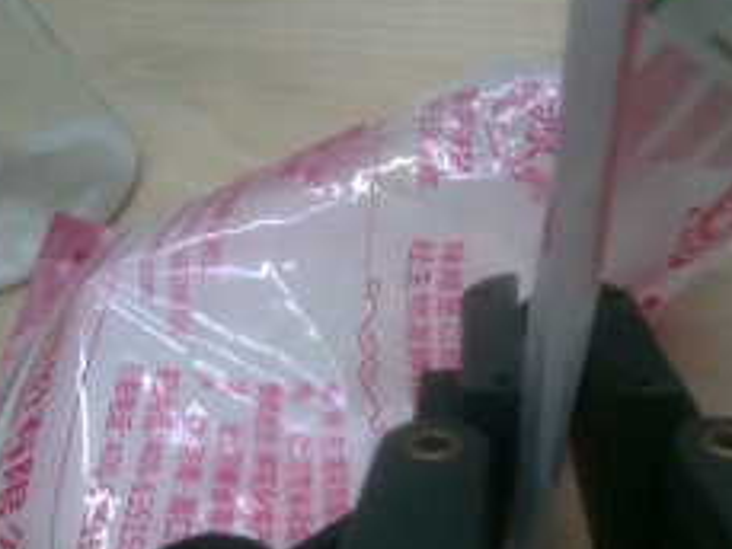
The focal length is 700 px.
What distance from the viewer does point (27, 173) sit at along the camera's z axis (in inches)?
8.57

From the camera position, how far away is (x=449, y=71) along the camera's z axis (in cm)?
23.5

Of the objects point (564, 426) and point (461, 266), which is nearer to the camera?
point (564, 426)

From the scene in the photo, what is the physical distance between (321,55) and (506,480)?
22.1cm

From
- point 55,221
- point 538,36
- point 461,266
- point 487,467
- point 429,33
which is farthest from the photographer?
point 429,33

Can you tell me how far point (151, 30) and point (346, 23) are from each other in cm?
10.3

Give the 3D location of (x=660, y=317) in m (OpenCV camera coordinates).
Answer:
(0.066, 0.010, 0.148)

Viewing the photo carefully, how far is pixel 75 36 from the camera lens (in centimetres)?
35.3

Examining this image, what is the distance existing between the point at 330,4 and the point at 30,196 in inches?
5.54

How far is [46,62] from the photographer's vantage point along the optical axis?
0.724ft

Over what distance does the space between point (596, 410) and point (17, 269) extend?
205 mm

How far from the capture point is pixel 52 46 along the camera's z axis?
22.8 centimetres

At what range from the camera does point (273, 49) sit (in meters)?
0.283

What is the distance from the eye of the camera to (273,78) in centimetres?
27.0

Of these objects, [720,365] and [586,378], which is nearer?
[586,378]

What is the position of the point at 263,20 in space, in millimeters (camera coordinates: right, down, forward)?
(-41, -106, 301)

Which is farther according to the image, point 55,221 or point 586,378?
point 55,221

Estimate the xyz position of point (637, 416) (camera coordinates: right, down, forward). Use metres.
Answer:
(0.028, 0.015, 0.069)

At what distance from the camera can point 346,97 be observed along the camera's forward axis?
246 mm

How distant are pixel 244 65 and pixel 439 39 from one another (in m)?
0.080

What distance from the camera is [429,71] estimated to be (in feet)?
0.782

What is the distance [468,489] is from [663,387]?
0.025 m

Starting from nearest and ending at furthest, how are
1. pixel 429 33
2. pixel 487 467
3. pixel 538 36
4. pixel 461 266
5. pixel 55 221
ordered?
pixel 487 467 → pixel 461 266 → pixel 55 221 → pixel 538 36 → pixel 429 33
